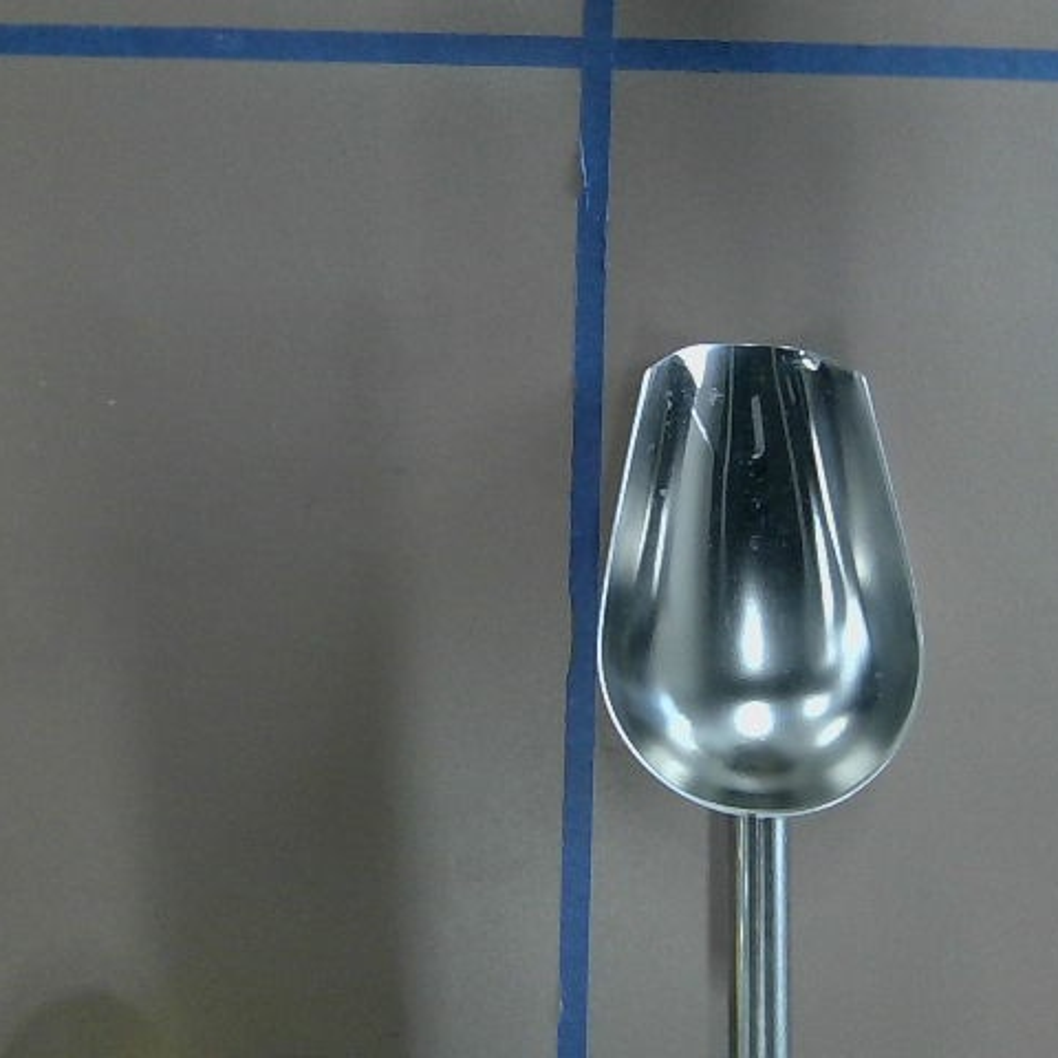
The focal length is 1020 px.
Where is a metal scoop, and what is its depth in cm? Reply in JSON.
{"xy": [759, 594], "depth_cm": 32.4}
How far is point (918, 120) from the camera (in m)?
0.338
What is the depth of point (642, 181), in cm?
33.7
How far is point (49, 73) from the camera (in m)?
0.332
